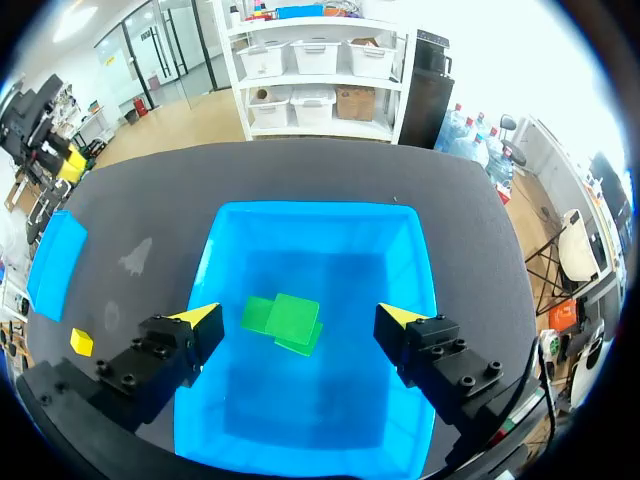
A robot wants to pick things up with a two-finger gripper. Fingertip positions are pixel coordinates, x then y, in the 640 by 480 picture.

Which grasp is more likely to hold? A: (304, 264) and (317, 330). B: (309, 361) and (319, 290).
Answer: B

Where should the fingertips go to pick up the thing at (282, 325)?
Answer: [[277, 288], [291, 355]]

